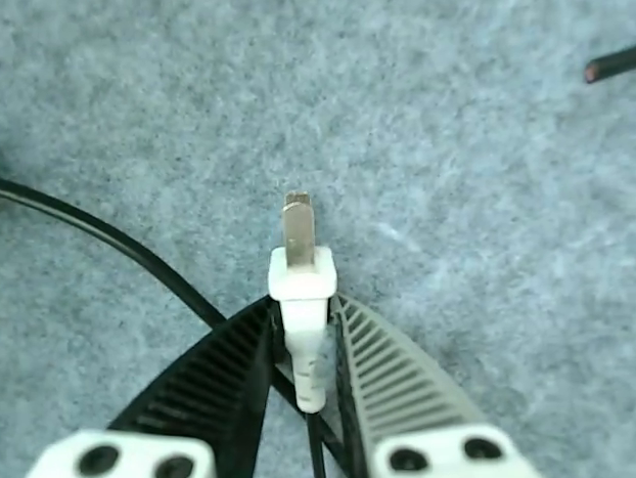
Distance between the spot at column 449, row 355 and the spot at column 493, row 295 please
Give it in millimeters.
18 millimeters
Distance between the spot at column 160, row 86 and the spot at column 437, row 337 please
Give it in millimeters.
79 millimeters
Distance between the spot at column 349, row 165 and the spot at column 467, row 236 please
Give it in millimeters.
29 millimeters
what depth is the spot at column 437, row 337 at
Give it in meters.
0.105 meters
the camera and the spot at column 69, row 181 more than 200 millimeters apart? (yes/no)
no
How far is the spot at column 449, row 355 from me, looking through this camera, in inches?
4.2 inches
